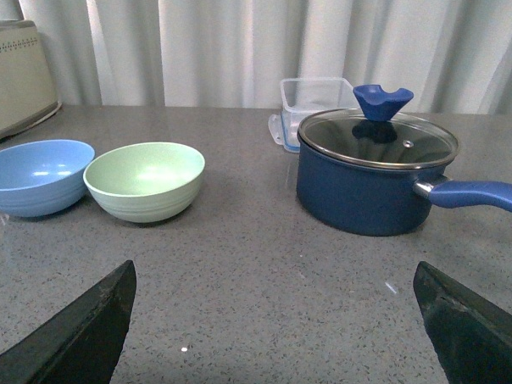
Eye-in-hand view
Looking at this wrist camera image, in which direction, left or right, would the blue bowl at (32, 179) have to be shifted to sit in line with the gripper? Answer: right
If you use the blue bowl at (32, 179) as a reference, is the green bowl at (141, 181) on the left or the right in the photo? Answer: right
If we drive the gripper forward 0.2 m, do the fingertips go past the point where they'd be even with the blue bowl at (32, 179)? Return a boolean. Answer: false
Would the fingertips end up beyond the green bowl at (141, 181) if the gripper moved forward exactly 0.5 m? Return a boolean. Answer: true
